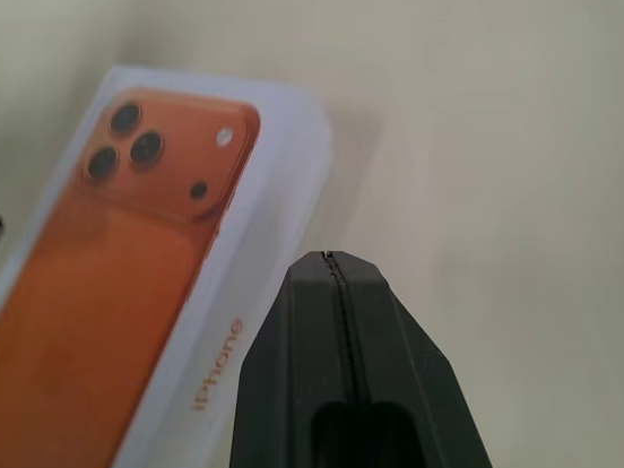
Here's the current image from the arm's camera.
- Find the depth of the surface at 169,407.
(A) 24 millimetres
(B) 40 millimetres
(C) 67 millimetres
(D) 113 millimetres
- D
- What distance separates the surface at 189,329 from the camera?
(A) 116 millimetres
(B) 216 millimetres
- A
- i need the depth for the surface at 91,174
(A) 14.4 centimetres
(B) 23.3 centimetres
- A
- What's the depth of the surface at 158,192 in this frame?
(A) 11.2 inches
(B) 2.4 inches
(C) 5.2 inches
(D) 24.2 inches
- C
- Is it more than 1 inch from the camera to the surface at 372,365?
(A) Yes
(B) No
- A
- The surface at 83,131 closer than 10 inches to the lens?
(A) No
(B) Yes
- B
